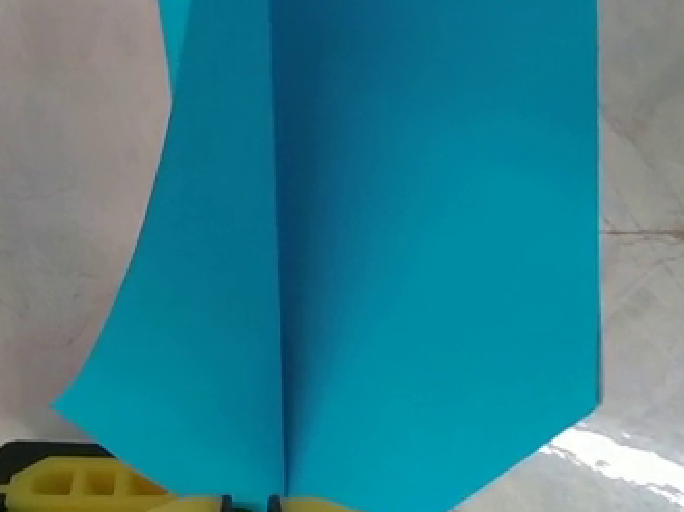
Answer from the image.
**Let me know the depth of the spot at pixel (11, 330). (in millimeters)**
274 mm or so.

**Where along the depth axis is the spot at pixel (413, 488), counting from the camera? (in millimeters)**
Its depth is about 169 mm.

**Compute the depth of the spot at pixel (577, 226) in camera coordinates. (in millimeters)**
The camera is 137 mm from the spot at pixel (577, 226).

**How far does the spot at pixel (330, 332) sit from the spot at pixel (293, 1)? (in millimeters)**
Somewhere around 68 mm.

